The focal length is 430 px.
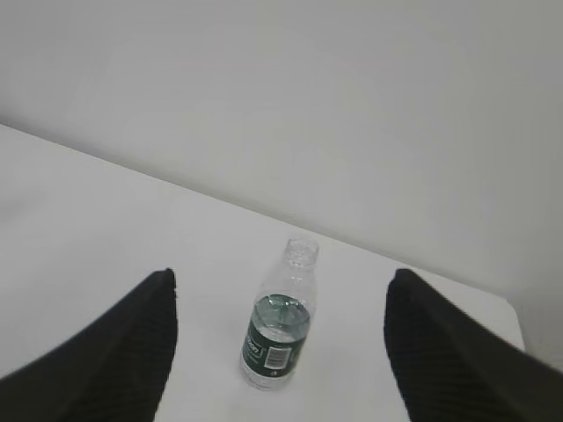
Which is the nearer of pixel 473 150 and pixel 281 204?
pixel 473 150

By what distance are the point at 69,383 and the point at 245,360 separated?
15.39 inches

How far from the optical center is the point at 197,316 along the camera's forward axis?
509 mm

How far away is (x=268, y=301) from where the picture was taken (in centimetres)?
39.8

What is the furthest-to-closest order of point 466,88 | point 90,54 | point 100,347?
point 90,54 → point 466,88 → point 100,347

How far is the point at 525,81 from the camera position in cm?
51.8

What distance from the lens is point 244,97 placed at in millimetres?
640

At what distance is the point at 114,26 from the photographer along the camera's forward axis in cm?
64.7

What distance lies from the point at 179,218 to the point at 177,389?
11.23 inches

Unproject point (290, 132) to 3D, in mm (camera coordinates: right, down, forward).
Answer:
(11, -94, 645)

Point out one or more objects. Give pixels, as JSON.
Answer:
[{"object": "water bottle", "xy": [279, 329]}]

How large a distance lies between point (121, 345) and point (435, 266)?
0.661 metres

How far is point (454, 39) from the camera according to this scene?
0.520 m

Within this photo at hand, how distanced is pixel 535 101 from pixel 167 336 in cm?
55.5

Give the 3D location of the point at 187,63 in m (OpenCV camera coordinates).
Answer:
(-0.142, -0.195, 0.641)

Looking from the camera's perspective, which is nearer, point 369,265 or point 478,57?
point 478,57

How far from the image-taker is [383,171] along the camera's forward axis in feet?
2.068

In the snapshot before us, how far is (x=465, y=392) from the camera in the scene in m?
0.076
